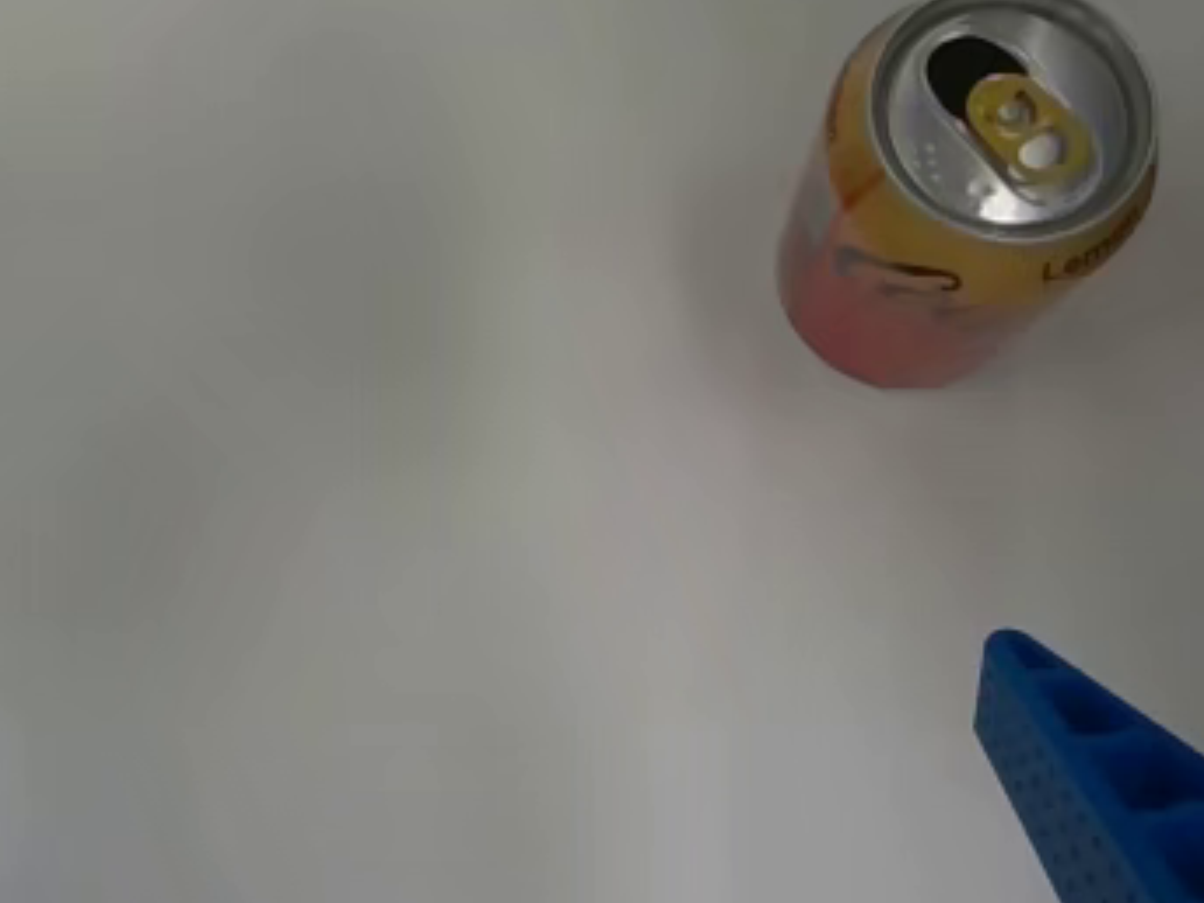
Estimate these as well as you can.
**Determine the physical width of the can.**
Approx. 6.3cm.

